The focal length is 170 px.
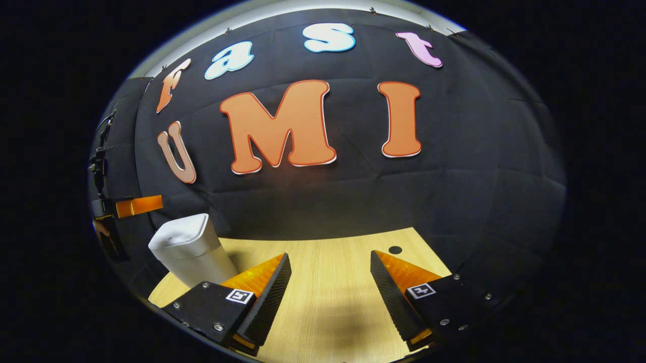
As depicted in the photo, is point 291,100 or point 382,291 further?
point 291,100

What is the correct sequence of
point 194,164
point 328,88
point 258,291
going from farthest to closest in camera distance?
point 194,164
point 328,88
point 258,291

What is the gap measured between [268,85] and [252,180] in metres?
0.367

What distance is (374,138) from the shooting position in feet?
1.540

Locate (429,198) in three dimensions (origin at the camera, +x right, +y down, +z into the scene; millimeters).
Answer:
(436, 57, 564)

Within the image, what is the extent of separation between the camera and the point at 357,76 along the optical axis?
39.2 cm

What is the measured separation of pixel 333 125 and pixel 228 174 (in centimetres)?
41.1

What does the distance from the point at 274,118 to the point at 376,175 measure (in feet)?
1.276

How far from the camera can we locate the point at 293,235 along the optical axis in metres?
0.633

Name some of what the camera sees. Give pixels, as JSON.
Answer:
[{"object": "bin", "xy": [190, 249]}]

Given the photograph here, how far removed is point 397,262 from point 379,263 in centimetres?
1.6

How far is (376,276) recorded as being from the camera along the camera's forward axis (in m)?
0.120

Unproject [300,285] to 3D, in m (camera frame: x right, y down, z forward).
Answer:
(-0.076, 0.367, 0.433)

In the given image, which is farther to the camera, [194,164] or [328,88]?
[194,164]

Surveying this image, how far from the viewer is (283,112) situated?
1.422ft

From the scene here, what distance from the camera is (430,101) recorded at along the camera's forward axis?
0.414 meters

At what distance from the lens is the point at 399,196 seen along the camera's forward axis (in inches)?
22.04

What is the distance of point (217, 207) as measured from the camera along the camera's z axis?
0.573 meters
